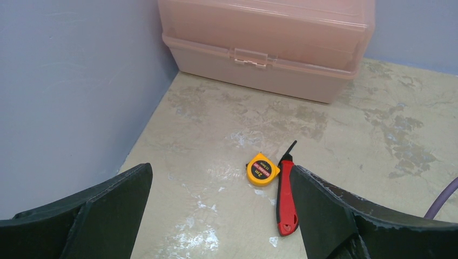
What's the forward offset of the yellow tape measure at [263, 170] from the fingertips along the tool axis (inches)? 6.6 in.
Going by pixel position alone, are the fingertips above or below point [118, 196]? Above.
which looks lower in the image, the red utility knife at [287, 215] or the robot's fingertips The red utility knife at [287, 215].
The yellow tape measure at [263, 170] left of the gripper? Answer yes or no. No.
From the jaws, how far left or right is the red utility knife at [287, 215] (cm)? 10.5 cm to the right.
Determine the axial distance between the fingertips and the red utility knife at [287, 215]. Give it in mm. 83 mm.
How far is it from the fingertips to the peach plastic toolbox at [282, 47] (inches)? 14.6 in.
